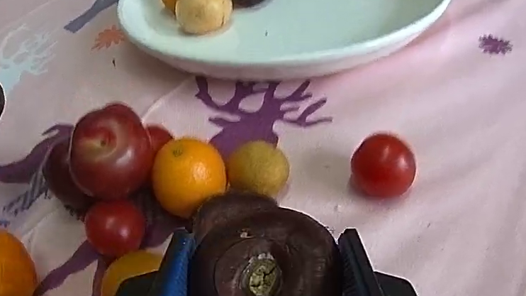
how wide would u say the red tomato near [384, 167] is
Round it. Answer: 0.03 m.
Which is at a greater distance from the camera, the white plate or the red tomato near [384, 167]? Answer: The white plate.
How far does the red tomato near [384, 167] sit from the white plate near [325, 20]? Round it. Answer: 0.15 m.
